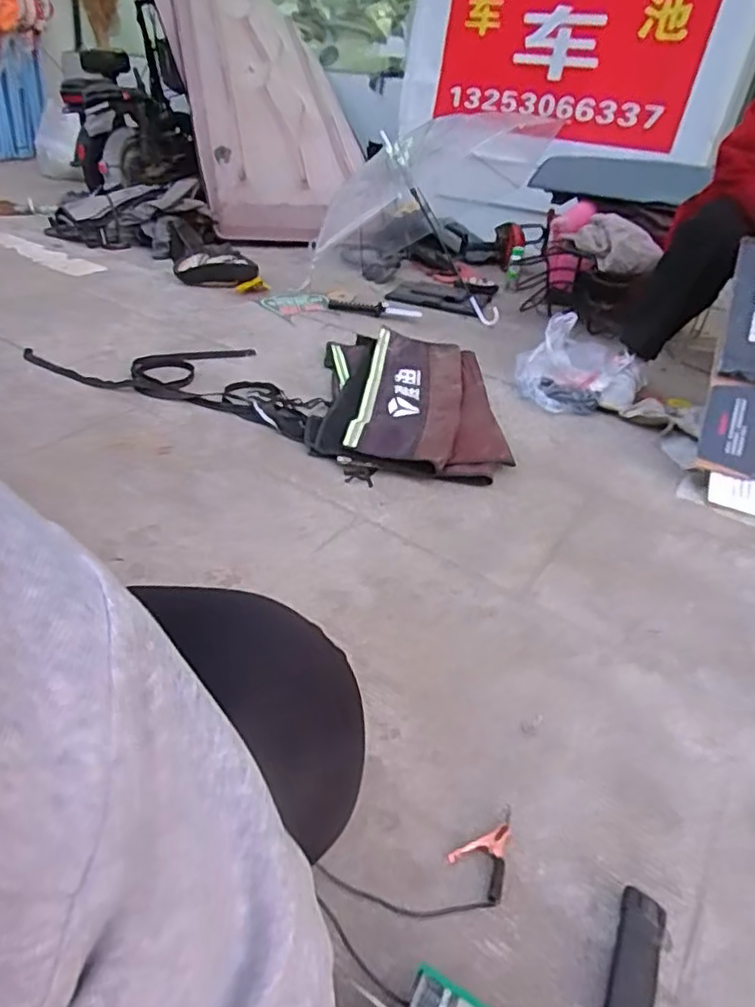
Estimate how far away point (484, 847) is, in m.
0.64
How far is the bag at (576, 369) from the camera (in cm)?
151.5
